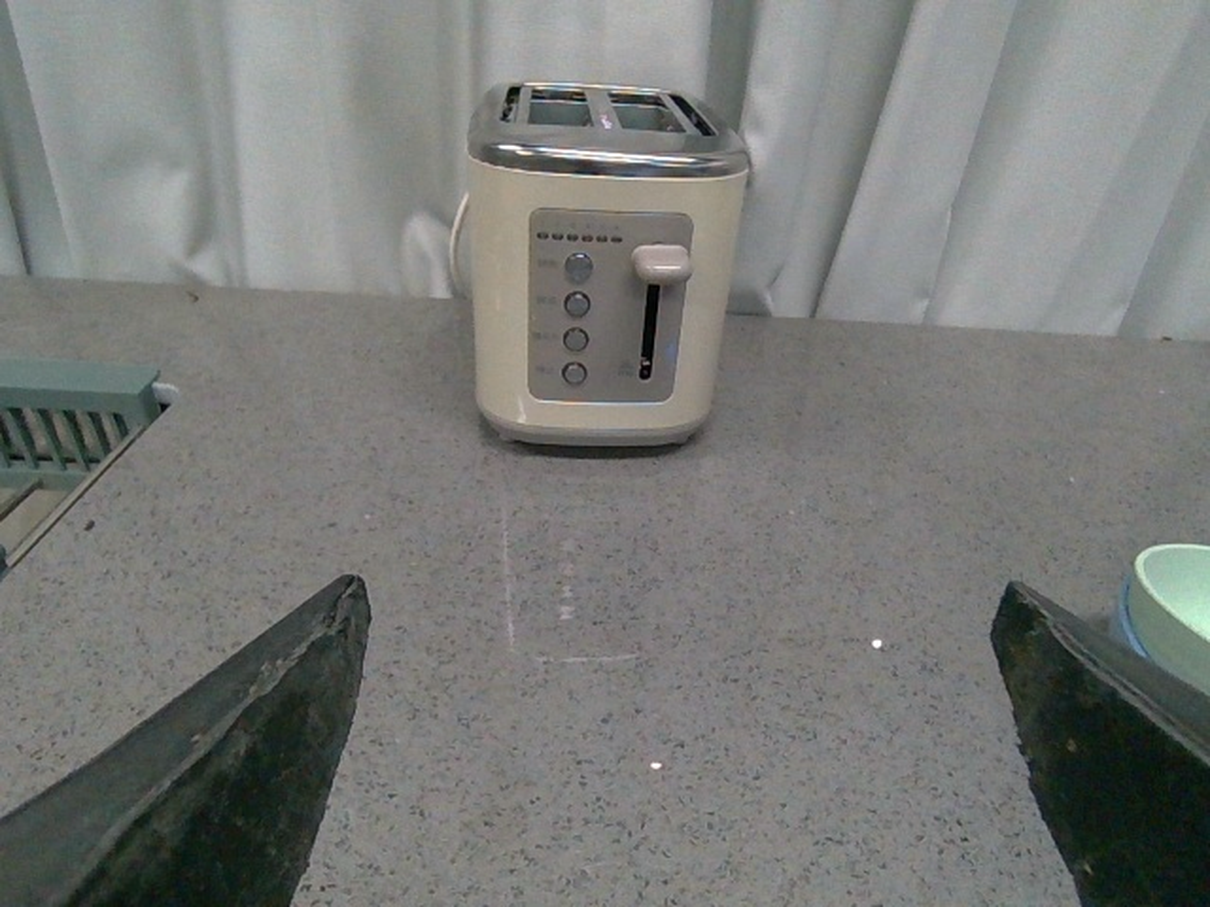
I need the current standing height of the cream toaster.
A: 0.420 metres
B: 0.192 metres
B
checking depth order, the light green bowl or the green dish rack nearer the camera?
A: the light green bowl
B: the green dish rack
A
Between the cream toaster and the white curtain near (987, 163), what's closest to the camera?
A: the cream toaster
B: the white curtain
A
